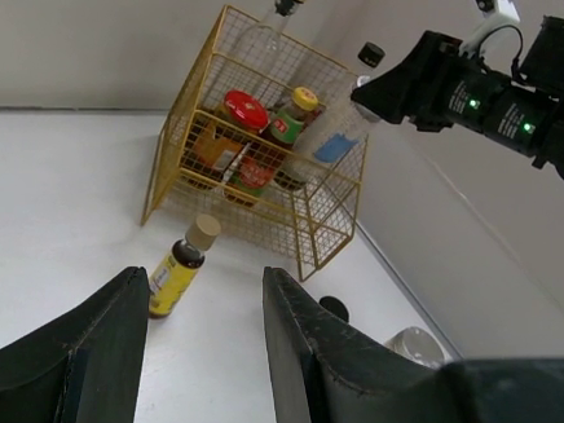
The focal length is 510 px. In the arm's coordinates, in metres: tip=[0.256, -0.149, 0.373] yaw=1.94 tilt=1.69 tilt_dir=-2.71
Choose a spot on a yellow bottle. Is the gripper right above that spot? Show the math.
Yellow bottle: pixel (183, 263)
Where the gripper would land: below the picture
Offset right in the picture ≈ 0.089 m
Offset up in the picture ≈ 0.247 m
Picture right, in the arm's axes = (cos(yaw), sin(yaw)) = (cos(1.94), sin(1.94)) = (-0.361, 0.933)
Picture up, in the arm's axes = (-sin(yaw), cos(yaw)) = (-0.933, -0.361)
Move = offset right · picture right + offset up · picture up = 0.089 · (-0.361, 0.933) + 0.247 · (-0.933, -0.361) = (-0.263, -0.006) m
New position = tip + move = (0.256, -0.149) + (-0.263, -0.006) = (-0.007, -0.155) m
Length of the move = √((-0.263)² + (-0.006)²) = 0.263 m
Lined up (within 0.02 m)? 0.263 ≥ 0.02, so no
